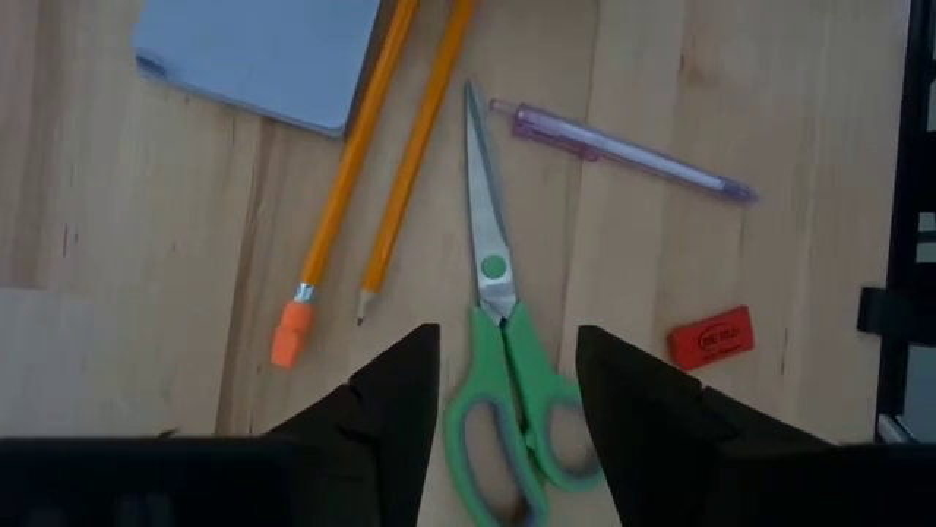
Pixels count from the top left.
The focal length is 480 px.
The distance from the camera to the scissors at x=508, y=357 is 21 centimetres.
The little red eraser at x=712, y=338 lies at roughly 23 centimetres from the camera.
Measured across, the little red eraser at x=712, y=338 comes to 2 centimetres.
